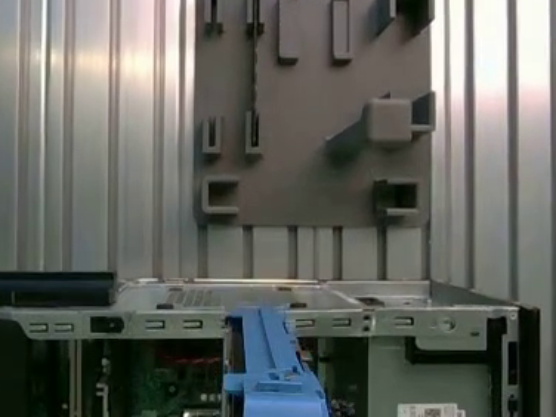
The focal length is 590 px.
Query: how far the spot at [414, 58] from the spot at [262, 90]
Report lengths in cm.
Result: About 13.9cm
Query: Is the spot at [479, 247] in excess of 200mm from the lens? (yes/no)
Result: Yes
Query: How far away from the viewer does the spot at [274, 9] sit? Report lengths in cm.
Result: About 51.0cm
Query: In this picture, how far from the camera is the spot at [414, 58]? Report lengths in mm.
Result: About 527mm
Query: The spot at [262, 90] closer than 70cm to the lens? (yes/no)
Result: Yes
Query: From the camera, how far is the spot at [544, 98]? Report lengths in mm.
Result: About 545mm
